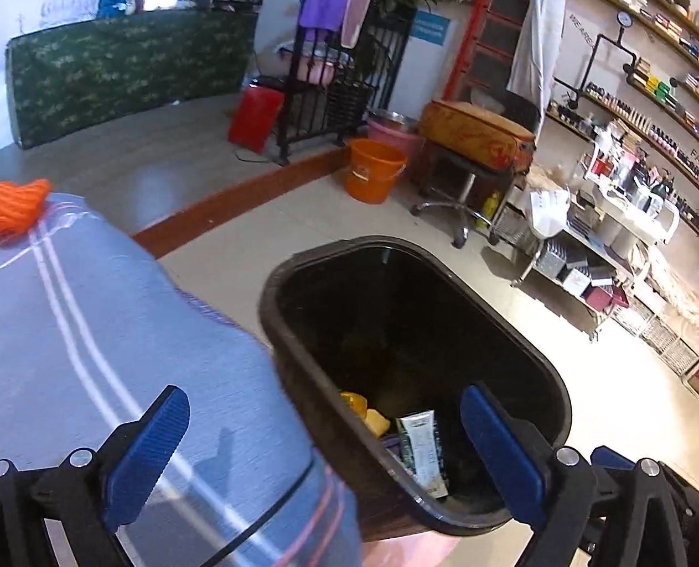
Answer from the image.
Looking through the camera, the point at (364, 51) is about 168 cm away.
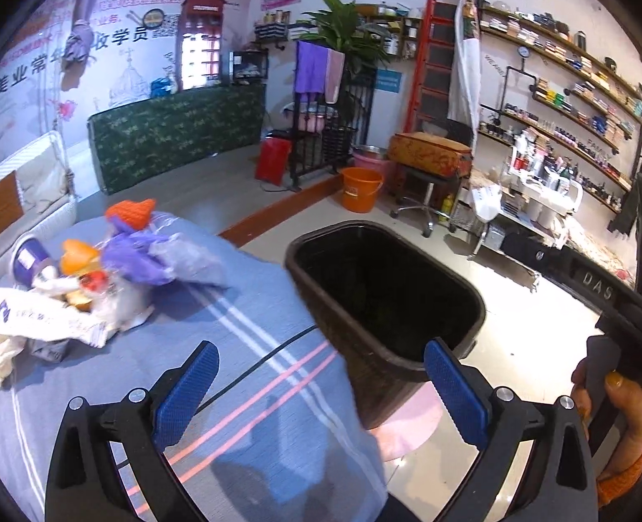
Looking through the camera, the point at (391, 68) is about 165 cm away.
